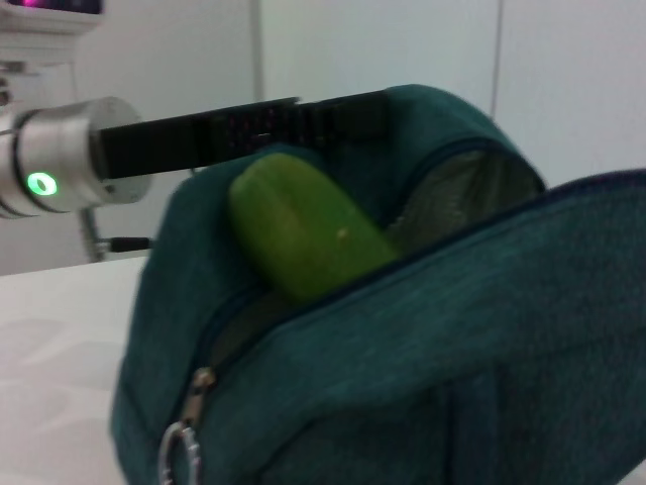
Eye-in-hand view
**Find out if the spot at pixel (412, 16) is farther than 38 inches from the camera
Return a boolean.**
false

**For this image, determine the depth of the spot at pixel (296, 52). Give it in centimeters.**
103.6 centimeters

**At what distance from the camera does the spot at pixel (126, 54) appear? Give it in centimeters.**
123.3 centimeters

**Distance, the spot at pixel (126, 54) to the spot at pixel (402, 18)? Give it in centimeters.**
73.8 centimeters

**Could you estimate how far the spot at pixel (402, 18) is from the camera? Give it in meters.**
0.695 meters

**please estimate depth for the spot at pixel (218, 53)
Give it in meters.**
1.261 meters

